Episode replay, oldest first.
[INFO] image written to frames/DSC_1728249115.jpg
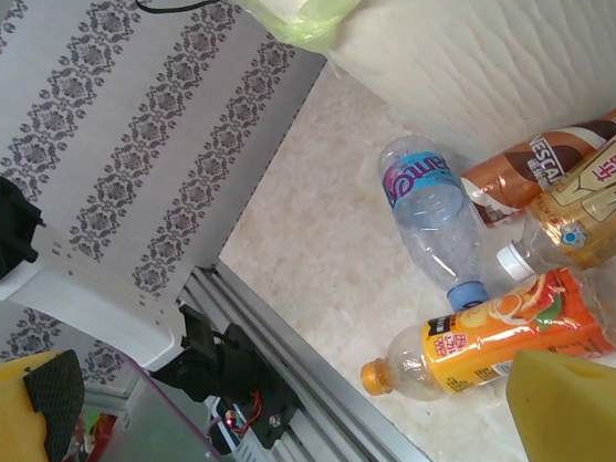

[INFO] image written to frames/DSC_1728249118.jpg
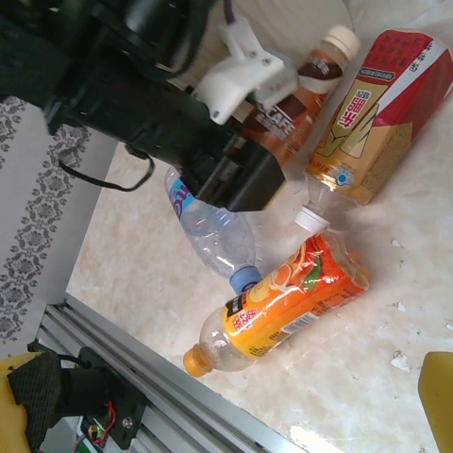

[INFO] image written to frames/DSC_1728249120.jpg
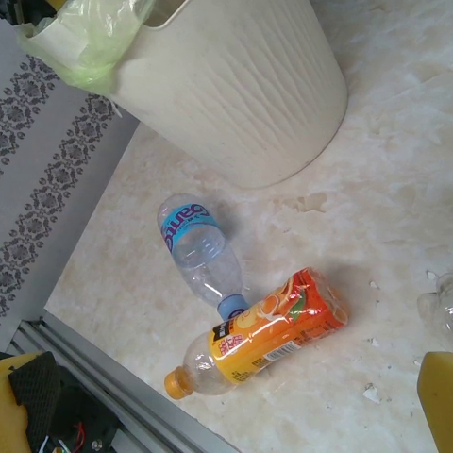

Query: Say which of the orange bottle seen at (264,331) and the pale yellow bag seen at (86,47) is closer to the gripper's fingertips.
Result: orange bottle
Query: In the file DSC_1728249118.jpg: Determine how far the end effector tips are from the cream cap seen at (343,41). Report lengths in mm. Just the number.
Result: 379
